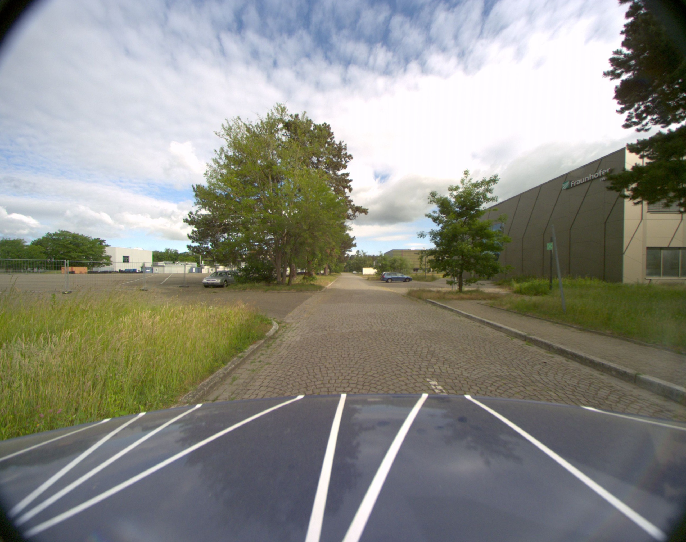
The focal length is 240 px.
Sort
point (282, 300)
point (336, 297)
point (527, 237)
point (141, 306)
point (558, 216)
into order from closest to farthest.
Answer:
point (141, 306) < point (282, 300) < point (336, 297) < point (558, 216) < point (527, 237)

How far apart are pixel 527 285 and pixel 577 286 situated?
257 cm

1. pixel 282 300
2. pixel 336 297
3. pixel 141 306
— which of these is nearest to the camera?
pixel 141 306

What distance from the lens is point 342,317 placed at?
8629 mm

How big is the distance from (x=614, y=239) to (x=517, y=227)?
33.7 ft

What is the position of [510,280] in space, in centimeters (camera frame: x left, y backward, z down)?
(-1652, -2399, 67)

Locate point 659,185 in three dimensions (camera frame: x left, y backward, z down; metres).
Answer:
(-9.86, -7.55, -2.77)

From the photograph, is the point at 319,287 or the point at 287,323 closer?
the point at 287,323

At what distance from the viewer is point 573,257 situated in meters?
20.4

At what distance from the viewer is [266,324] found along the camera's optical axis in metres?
7.19

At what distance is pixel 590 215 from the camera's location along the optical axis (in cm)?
1893

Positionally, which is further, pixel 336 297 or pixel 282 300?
pixel 336 297

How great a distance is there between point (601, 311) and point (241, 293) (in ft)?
59.2

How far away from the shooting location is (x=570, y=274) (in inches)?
815

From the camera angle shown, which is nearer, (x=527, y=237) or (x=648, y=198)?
(x=648, y=198)

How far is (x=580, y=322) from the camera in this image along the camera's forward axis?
21.8 feet

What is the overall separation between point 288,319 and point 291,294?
8.21 metres

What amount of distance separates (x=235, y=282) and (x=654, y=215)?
3089 centimetres

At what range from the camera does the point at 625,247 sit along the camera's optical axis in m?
16.7

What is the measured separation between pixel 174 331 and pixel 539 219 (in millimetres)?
30721

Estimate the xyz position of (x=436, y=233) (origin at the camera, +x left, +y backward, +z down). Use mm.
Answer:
(-5490, -14295, -2361)

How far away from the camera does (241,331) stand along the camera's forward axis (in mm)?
5564

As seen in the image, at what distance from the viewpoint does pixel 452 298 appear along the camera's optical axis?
41.2 ft
